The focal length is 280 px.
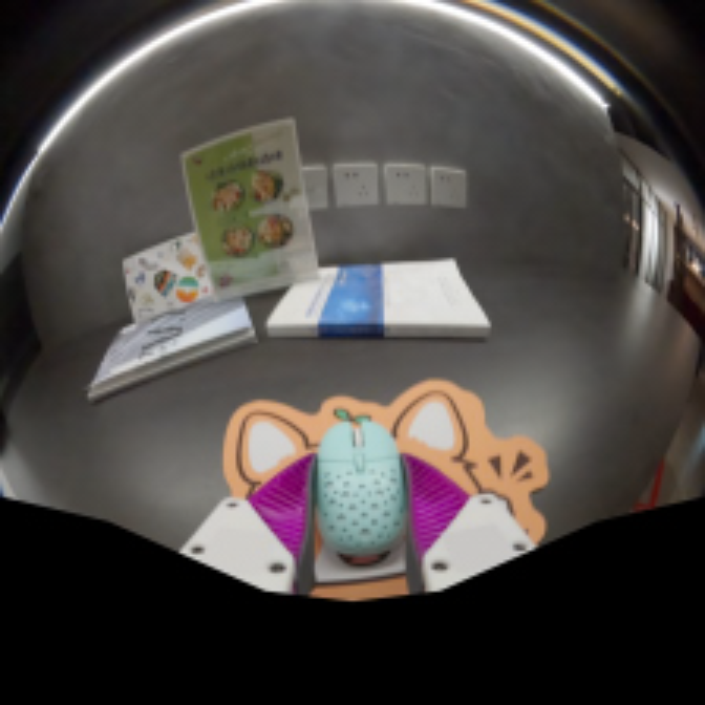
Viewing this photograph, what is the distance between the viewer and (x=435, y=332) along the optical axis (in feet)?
1.12

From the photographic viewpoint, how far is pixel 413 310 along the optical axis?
0.36 m

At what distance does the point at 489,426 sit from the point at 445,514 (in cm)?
16.0

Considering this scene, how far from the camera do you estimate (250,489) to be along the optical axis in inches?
7.08

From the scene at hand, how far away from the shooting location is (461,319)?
0.34 m

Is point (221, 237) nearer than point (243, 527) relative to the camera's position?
No

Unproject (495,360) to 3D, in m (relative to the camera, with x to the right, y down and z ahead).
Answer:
(0.171, 0.010, 0.300)

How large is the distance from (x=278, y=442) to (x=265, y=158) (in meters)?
0.42

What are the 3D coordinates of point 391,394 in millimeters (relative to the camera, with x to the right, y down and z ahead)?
(38, 42, 266)

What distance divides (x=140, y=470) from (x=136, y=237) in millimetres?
523

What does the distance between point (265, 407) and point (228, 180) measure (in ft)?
1.25

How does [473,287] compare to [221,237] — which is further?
[473,287]

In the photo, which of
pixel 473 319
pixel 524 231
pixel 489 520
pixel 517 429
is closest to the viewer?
pixel 489 520

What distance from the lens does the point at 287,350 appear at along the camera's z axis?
0.34 m

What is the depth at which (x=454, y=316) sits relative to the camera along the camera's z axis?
0.35 metres

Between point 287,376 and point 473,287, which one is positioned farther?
point 473,287

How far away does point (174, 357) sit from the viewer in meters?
0.32

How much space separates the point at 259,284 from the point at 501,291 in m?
0.46

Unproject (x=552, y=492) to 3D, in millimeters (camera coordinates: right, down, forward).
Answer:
(161, 114, 153)

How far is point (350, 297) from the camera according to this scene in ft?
1.32

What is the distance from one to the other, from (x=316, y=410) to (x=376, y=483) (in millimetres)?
136

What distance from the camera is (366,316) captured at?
0.35 meters

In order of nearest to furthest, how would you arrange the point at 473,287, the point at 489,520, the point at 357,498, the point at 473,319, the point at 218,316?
the point at 489,520 < the point at 357,498 < the point at 473,319 < the point at 218,316 < the point at 473,287
